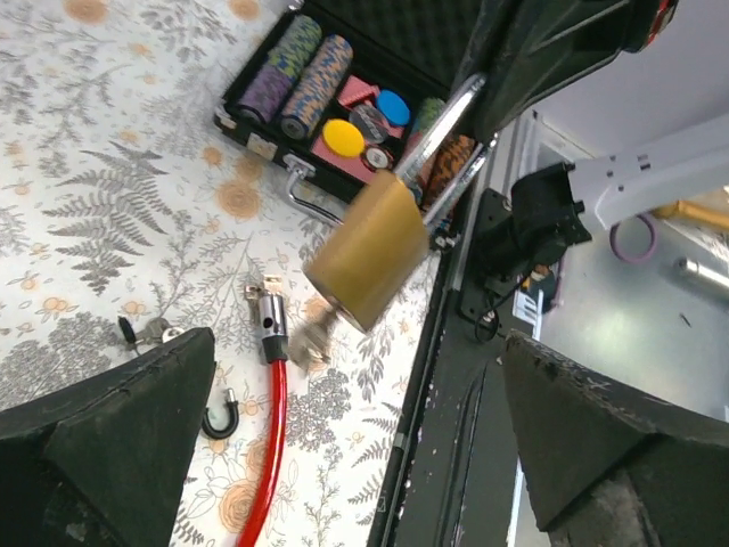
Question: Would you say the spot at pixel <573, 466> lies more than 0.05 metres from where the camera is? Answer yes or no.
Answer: Yes

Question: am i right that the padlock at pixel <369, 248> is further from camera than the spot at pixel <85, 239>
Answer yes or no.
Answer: No

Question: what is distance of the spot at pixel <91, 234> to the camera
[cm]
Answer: 43.0 centimetres

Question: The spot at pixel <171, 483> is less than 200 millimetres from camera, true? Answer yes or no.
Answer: Yes

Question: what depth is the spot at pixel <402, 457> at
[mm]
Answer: 471 millimetres

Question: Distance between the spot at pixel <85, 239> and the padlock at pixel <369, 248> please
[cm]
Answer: 36.0 centimetres

